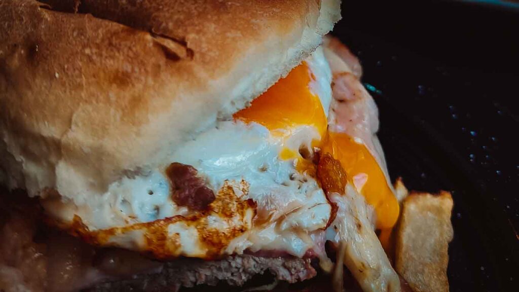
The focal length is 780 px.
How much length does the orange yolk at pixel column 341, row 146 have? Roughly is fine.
2 inches

